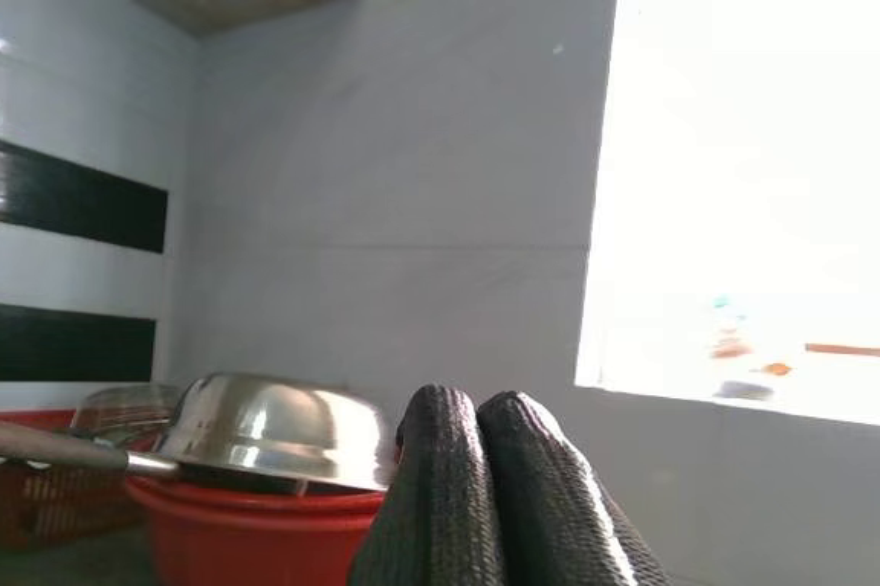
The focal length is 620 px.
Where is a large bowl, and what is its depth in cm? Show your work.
Location: (268, 426)
Edges: (175, 413), (385, 442)
Size in the image = sqrt((385 - 175)^2 + (442 - 413)^2) = 212 px
Real size ≈ 17.1 cm
Distance from the camera = focal length * real size / size in the image = 620 * 17.1 / 212 = 50.0 cm
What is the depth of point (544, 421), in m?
0.083
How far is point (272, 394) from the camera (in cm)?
49.2
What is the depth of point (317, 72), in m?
0.815
